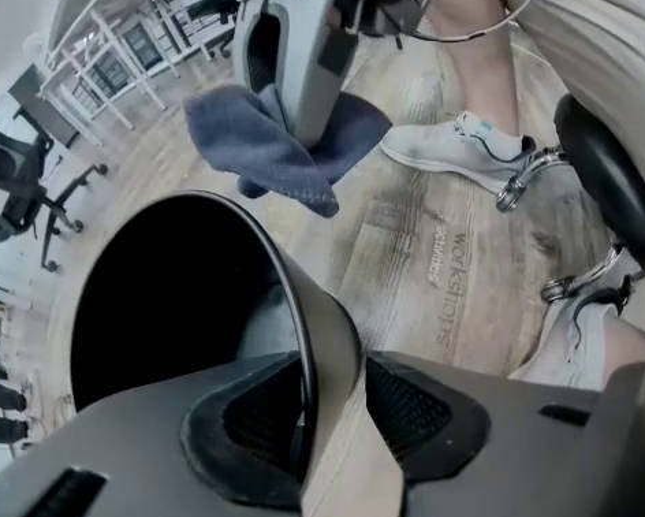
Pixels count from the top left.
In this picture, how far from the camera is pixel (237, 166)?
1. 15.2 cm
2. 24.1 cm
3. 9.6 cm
3. 9.6 cm
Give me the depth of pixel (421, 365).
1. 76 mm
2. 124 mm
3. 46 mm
1. 76 mm
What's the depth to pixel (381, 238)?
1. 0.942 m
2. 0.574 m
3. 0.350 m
3. 0.350 m
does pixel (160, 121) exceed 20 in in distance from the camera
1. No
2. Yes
2. Yes
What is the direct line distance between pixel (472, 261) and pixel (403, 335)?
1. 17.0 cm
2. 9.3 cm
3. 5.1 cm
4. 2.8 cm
1. 17.0 cm
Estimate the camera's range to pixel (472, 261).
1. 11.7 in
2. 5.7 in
1. 11.7 in
